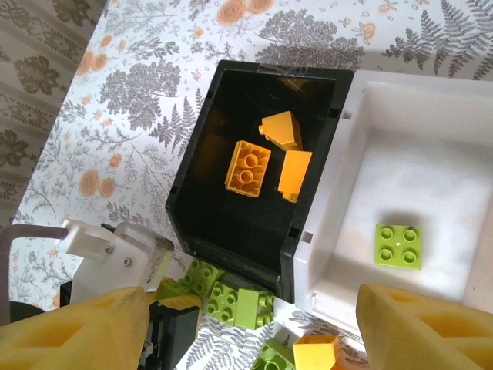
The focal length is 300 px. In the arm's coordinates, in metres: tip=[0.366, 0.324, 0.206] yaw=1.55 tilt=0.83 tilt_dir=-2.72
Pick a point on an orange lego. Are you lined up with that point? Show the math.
Orange lego: at (250, 157)
Spot straight below the gripper: (339, 284)
Error right in the image: about -0.072 m
Error up in the image: about 0.119 m
Image right, in the arm's axes = (cos(yaw), sin(yaw)) = (cos(1.55), sin(1.55)) = (0.021, 1.000)
Image up, in the arm's axes = (-sin(yaw), cos(yaw)) = (-1.000, 0.021)
Move = error right * image right + error up * image up = -0.072 * (0.021, 1.000) + 0.119 * (-1.000, 0.021) = (-0.121, -0.070) m
Target = tip + move = (0.366, 0.324) + (-0.121, -0.070) = (0.245, 0.254) m
Length of the move = sqrt((-0.121)^2 + (-0.070)^2) = 0.140 m
Lined up (within 0.02 m)? 0.140 >= 0.02, so no
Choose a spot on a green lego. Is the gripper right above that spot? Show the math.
Green lego: at (397, 243)
Spot straight below the gripper: (339, 284)
Error right in the image: about 0.045 m
Error up in the image: about 0.029 m
Image right, in the arm's axes = (cos(yaw), sin(yaw)) = (cos(1.55), sin(1.55)) = (0.021, 1.000)
Image up, in the arm's axes = (-sin(yaw), cos(yaw)) = (-1.000, 0.021)
Move = error right * image right + error up * image up = 0.045 * (0.021, 1.000) + 0.029 * (-1.000, 0.021) = (-0.028, 0.046) m
Target = tip + move = (0.366, 0.324) + (-0.028, 0.046) = (0.338, 0.370) m
Length of the move = sqrt((-0.028)^2 + 0.046^2) = 0.054 m
Lined up (within 0.02 m)? 0.054 >= 0.02, so no
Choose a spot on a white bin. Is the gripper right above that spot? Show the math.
White bin: at (410, 162)
Spot straight below the gripper: (339, 284)
Error right in the image: about 0.065 m
Error up in the image: about 0.097 m
Image right, in the arm's axes = (cos(yaw), sin(yaw)) = (cos(1.55), sin(1.55)) = (0.021, 1.000)
Image up, in the arm's axes = (-sin(yaw), cos(yaw)) = (-1.000, 0.021)
Move = error right * image right + error up * image up = 0.065 * (0.021, 1.000) + 0.097 * (-1.000, 0.021) = (-0.096, 0.067) m
Target = tip + move = (0.366, 0.324) + (-0.096, 0.067) = (0.270, 0.391) m
Length of the move = sqrt((-0.096)^2 + 0.067^2) = 0.117 m
Lined up (within 0.02 m)? 0.117 >= 0.02, so no
